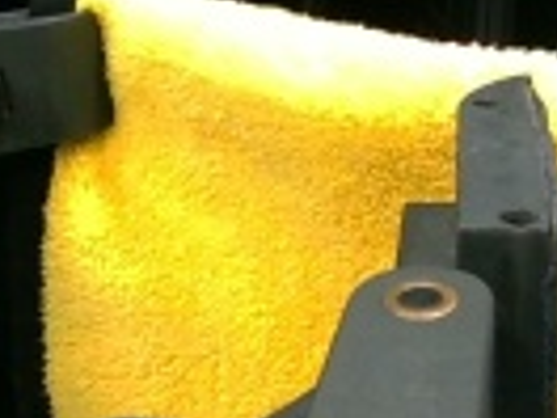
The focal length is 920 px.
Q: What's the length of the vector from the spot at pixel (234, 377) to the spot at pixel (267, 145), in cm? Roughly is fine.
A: Roughly 5cm.
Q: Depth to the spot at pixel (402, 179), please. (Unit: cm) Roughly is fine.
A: I'd say 14cm.
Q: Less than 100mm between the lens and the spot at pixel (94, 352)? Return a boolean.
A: False
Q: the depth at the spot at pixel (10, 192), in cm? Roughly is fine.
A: Around 129cm.
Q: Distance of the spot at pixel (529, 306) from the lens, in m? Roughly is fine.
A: Its depth is about 0.07m.
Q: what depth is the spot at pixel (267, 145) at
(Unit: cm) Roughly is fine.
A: Looks like 16cm.
